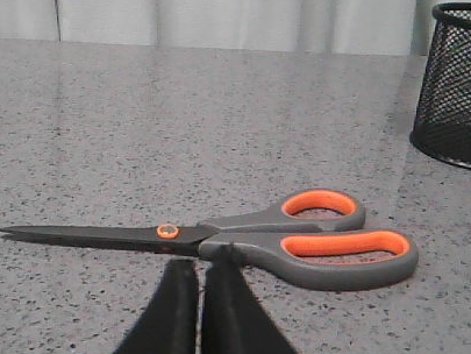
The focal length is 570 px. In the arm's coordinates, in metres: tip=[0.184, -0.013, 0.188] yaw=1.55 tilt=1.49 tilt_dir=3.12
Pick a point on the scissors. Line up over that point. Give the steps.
Scissors: at (295, 240)
Where the gripper would land: below the image
Offset right in the image ≈ 0.051 m
Offset up in the image ≈ 0.138 m
Image right, in the arm's axes = (cos(yaw), sin(yaw)) = (cos(1.55), sin(1.55)) = (0.021, 1.000)
Image up, in the arm's axes = (-sin(yaw), cos(yaw)) = (-1.000, 0.021)
Move = offset right × image right + offset up × image up = 0.051 × (0.021, 1.000) + 0.138 × (-1.000, 0.021) = (-0.137, 0.054) m
Target = tip + move = (0.184, -0.013) + (-0.137, 0.054) = (0.047, 0.041) m
Length of the move = √((-0.137)² + 0.054²) = 0.147 m
Lined up before the move (within 0.02 m)? 0.147 ≥ 0.02, so no
